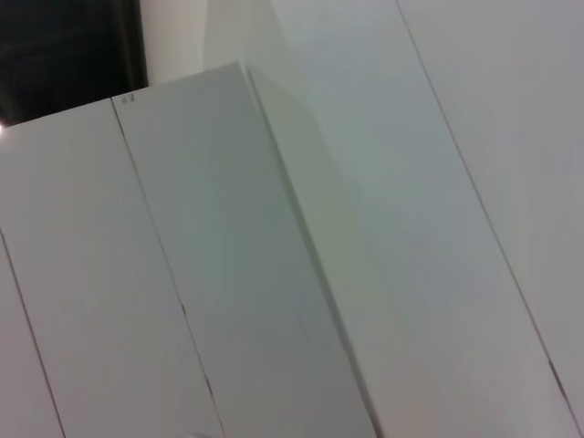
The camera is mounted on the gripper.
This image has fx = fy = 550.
1. What's the depth to the surface at column 259, row 332? (in meters) Roughly is fine. Just the number.
1.4
2. Please tell me the depth of the surface at column 174, row 329 as seen from the camera. (in meters) Roughly is fine. Just the number.
1.4
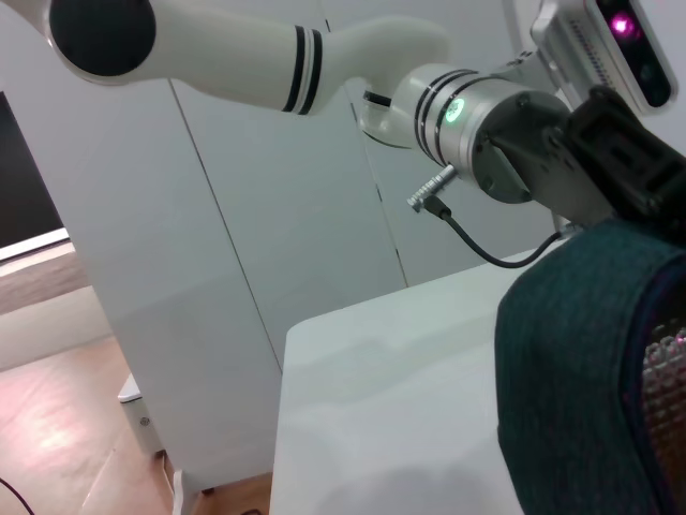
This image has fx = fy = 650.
3. What's the depth to the surface at column 139, row 426? (in meters) Roughly is fine. Just the number.
2.3
4. Please tell me the depth of the surface at column 51, row 330 as seen from the camera. (in meters) Roughly is fine. Just the number.
4.1
